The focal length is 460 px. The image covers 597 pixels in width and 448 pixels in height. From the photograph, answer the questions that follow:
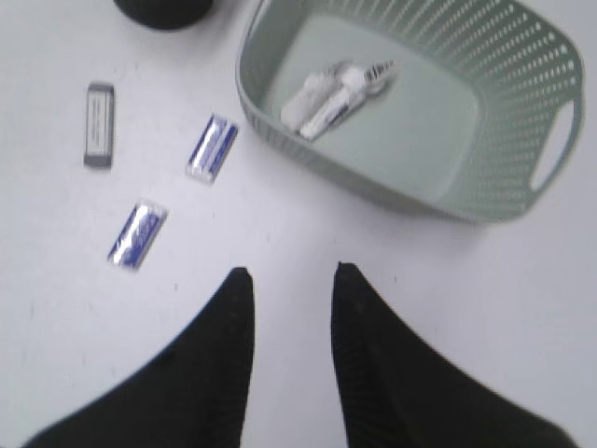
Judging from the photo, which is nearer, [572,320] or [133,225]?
[133,225]

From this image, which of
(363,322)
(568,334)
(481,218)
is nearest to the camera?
(363,322)

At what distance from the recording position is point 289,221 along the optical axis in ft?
1.130

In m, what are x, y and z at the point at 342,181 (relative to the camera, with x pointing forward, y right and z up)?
(0.323, 0.030, 0.018)

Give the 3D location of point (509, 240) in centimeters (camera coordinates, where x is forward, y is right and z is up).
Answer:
(37.5, 17.0, -2.7)

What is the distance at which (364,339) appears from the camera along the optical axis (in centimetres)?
8.4

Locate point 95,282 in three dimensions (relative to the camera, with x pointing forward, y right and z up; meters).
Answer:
(0.320, -0.142, -0.052)

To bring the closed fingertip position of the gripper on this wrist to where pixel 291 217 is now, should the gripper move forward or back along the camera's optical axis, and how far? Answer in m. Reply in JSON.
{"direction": "forward", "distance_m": 0.224}

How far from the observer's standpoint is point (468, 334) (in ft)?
1.201

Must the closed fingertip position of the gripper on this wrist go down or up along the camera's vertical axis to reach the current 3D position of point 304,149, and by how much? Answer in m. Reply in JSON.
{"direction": "up", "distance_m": 0.058}

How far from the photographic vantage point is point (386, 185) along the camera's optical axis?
26.2cm

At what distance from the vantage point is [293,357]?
341mm

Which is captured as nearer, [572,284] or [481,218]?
[481,218]

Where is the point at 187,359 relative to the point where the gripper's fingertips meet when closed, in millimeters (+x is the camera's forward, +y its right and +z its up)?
(-44, -18, 0)

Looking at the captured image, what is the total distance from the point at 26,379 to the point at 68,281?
0.070 meters

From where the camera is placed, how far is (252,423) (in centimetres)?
33.5

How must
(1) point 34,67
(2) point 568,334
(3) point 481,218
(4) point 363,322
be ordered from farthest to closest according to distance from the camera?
(2) point 568,334 > (1) point 34,67 > (3) point 481,218 > (4) point 363,322

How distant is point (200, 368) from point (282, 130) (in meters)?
0.190

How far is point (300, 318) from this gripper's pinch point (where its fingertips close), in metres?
0.230

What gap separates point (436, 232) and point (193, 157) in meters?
0.196

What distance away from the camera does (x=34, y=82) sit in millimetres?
317

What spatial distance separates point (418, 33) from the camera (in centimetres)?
34.7

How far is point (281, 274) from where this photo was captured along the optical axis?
1.122 ft

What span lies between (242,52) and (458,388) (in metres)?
0.225

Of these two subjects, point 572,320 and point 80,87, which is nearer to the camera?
point 80,87

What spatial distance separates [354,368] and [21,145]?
1.010ft

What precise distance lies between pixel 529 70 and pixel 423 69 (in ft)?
0.255
